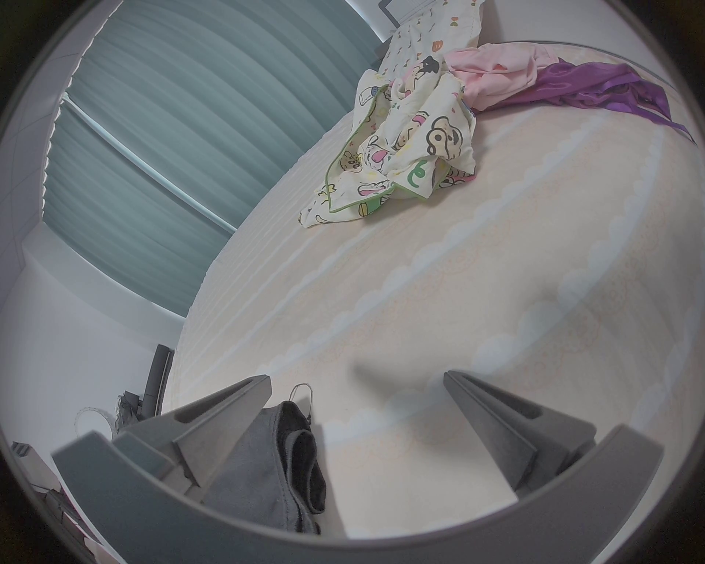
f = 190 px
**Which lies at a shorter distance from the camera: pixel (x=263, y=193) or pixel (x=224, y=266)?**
pixel (x=224, y=266)

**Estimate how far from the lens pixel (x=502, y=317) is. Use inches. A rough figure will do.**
~3 inches

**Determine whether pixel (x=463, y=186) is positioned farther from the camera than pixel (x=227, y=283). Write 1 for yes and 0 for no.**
0

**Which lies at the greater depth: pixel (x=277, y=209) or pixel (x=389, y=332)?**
pixel (x=277, y=209)

